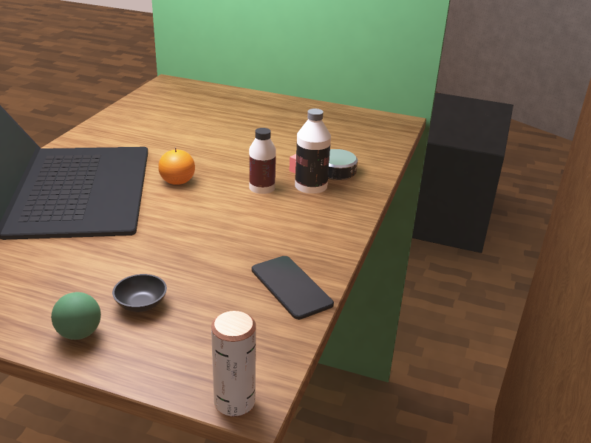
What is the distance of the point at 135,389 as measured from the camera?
0.85 meters

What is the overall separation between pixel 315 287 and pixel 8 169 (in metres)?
0.66

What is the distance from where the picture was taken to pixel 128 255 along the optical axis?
1.11 meters

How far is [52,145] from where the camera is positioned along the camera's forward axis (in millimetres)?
1456

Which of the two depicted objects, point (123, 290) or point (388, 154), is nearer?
point (123, 290)

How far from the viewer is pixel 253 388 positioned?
81.4 cm

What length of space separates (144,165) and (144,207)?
15.4 cm

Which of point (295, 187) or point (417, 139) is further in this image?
point (417, 139)

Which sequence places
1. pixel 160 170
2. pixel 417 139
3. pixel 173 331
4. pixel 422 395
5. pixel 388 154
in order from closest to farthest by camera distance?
pixel 173 331 → pixel 160 170 → pixel 388 154 → pixel 417 139 → pixel 422 395

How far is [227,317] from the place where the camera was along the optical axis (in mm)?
781

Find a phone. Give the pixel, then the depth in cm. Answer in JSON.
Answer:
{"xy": [292, 287], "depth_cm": 103.9}

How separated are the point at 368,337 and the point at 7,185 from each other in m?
1.25

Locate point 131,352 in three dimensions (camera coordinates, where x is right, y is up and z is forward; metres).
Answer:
(-0.230, -0.183, 0.913)

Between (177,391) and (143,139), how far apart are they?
30.97 inches

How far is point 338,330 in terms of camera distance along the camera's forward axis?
83.74 inches

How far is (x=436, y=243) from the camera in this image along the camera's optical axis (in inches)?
113.75

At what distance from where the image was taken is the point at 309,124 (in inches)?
49.59

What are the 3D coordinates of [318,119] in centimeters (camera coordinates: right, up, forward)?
(4.3, 19.5, 125.3)

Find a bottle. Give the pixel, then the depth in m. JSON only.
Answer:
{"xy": [262, 162], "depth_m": 1.270}

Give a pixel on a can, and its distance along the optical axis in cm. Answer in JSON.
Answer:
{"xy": [233, 362], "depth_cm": 77.0}
